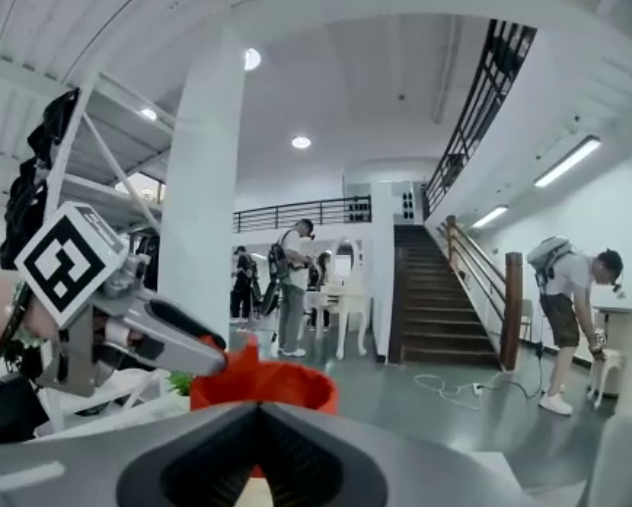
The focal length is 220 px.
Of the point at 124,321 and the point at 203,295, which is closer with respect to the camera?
the point at 124,321

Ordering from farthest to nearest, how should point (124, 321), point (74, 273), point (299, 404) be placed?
point (299, 404)
point (124, 321)
point (74, 273)

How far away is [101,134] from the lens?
772 millimetres

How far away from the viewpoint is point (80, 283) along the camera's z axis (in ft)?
0.30

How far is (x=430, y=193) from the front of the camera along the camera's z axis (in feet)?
19.80

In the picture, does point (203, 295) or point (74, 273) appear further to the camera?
point (203, 295)

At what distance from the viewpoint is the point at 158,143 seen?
99.3 cm

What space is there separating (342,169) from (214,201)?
6.62 metres

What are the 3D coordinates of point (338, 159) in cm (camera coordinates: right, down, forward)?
(74.7, -286.8, 679.5)

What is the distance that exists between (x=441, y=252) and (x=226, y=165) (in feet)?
16.11

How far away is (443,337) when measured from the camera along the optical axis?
2.58 meters

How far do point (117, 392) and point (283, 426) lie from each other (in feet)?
3.33

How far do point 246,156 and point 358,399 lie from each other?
7.14m

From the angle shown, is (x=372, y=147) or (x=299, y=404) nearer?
(x=299, y=404)

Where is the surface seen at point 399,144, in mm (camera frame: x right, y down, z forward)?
(2496, -3160, 6332)

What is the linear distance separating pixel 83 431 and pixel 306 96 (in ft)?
20.86

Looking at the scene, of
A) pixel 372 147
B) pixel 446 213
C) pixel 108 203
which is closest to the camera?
pixel 108 203

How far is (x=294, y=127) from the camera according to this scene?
5995 mm

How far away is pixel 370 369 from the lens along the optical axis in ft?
6.98

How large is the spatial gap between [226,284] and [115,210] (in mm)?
693

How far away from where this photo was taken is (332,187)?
6987mm

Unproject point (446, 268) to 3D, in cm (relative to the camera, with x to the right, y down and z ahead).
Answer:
(249.3, 22.1, 410.1)

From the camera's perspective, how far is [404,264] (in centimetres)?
245.3
